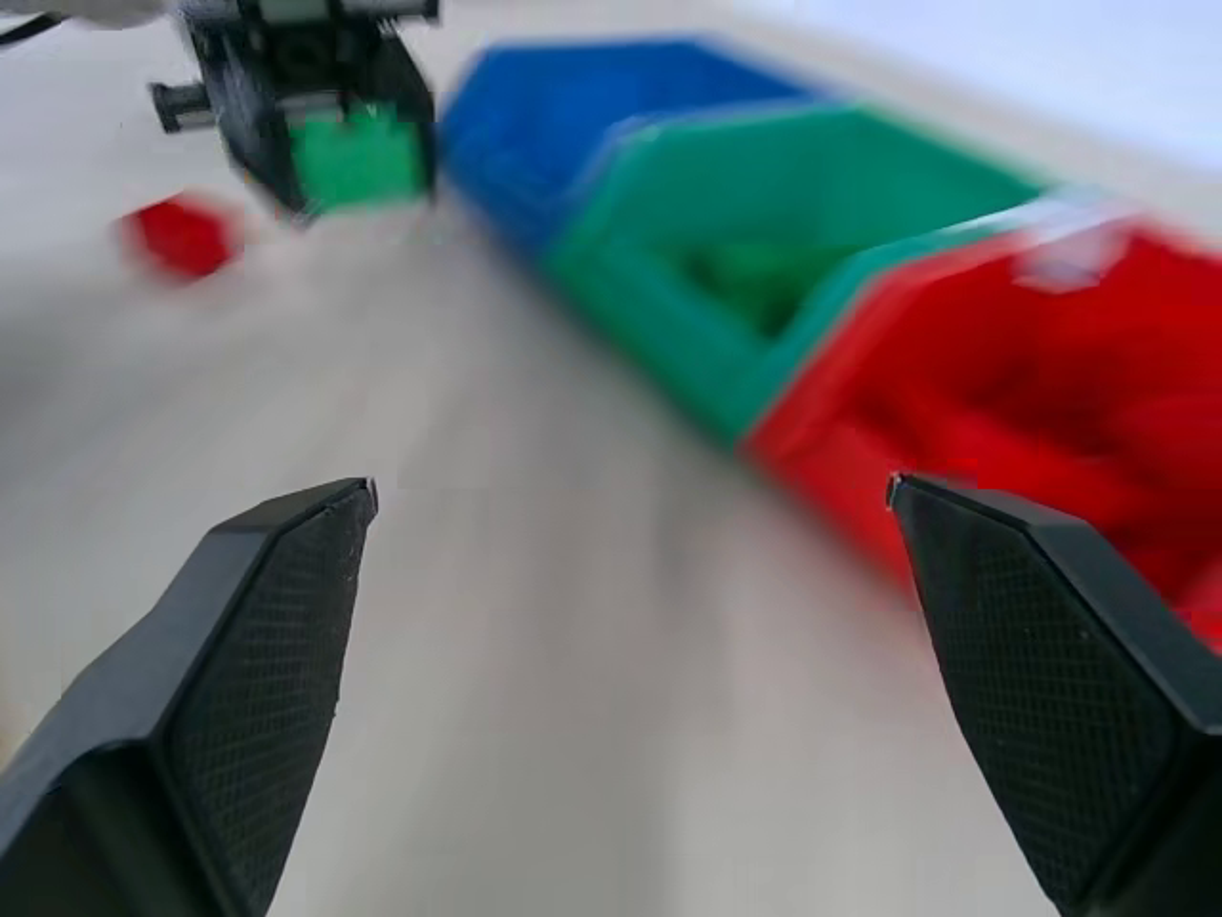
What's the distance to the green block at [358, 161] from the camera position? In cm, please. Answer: 21.2 centimetres.
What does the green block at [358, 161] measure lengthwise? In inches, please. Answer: 1.3 inches.
